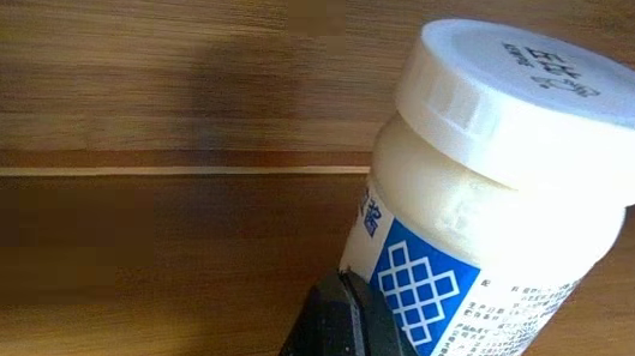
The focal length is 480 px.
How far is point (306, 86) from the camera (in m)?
0.221
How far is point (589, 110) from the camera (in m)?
0.074
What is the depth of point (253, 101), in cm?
22.0
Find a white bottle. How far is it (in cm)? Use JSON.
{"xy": [516, 151], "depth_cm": 7.5}
